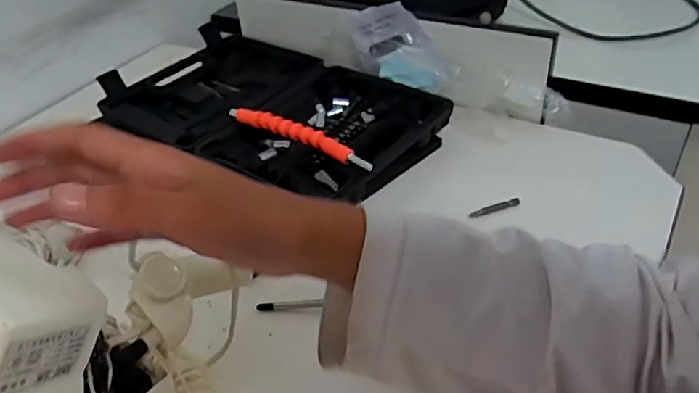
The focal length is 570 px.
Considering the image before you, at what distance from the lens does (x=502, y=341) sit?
0.298m

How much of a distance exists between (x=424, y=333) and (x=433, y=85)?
1.166 ft

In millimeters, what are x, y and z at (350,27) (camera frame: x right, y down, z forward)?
(2, -192, 651)

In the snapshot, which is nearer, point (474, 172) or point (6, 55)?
point (474, 172)

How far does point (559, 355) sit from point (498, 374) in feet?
0.120

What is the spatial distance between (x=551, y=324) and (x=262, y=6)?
0.568 meters

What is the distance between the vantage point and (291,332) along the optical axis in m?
0.419

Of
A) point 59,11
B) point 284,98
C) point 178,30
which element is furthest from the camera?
point 178,30

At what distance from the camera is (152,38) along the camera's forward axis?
2.588 feet

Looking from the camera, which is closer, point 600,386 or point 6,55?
point 600,386

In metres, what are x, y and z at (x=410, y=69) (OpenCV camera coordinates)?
(0.066, -0.136, 0.617)

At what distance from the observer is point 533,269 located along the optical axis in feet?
0.950

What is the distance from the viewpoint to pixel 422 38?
604 mm

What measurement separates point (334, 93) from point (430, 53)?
11.4 cm

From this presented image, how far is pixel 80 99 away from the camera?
635 mm

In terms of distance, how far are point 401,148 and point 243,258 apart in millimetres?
287

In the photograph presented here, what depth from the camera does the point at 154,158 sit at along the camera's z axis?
10.05 inches

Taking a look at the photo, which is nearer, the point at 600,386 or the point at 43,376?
the point at 43,376

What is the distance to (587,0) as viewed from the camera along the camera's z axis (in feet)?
2.918

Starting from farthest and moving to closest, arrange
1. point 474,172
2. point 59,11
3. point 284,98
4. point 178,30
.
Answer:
point 178,30, point 59,11, point 284,98, point 474,172

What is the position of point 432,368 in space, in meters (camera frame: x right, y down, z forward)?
(0.046, 0.095, 0.311)

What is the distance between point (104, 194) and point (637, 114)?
57.6 centimetres

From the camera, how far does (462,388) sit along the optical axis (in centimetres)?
31.7
